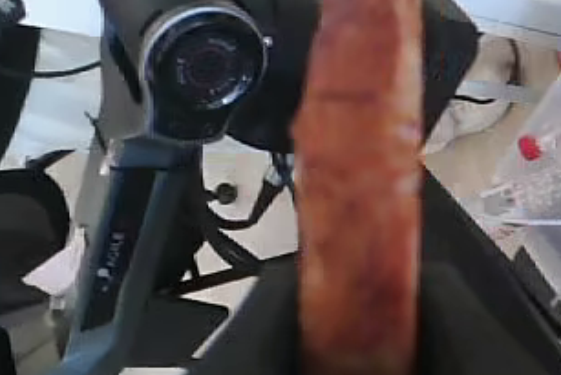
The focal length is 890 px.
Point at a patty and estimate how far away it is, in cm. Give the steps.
Pixel: (359, 205)
Edges: (298, 283), (419, 283)
Apparent size = 419 - 298 = 121 px
Actual size ≈ 1.3 cm
Distance from the camera = focal length × actual size / apparent size = 890 × 1.3 / 121 = 9.6 cm
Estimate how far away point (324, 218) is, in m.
0.092
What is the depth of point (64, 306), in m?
0.534
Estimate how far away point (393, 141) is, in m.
0.092
